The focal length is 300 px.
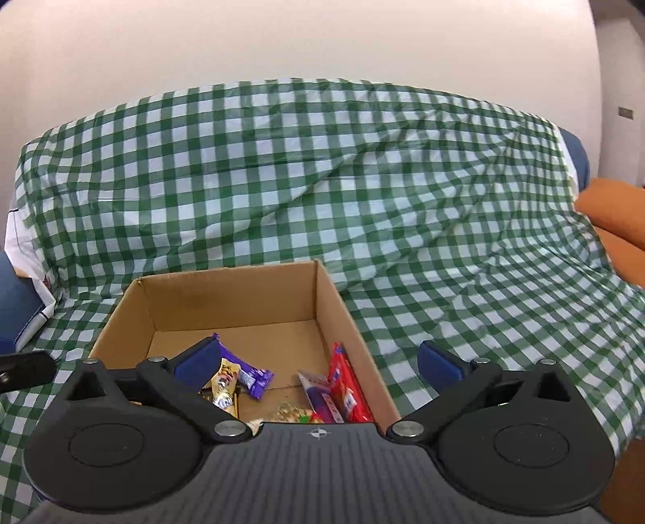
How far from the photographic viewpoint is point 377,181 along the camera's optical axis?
65.2 cm

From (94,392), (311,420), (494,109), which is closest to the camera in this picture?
(94,392)

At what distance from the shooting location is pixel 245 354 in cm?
39.7

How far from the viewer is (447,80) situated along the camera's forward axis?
0.729m

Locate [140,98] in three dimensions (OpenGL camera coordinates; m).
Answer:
(-0.458, 0.441, -0.578)

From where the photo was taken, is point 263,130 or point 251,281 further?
point 263,130

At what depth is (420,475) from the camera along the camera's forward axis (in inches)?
1.67

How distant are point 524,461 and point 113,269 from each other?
72.8 centimetres

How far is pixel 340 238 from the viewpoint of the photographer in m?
0.626

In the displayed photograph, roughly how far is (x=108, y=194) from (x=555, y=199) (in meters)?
1.293

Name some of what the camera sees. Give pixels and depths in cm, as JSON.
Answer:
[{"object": "green checked cloth", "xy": [323, 169], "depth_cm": 61.6}, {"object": "cardboard box", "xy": [335, 298], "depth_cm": 34.9}]

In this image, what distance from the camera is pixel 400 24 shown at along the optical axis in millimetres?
641

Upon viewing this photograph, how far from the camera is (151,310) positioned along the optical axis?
0.407 metres

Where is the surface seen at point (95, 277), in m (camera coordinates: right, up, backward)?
(-0.517, -0.016, -0.559)

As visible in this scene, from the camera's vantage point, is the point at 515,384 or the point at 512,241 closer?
the point at 515,384

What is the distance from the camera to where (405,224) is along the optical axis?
61.8cm

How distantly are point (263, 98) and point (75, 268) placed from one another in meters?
0.578

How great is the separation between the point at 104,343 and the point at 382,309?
17.47 inches
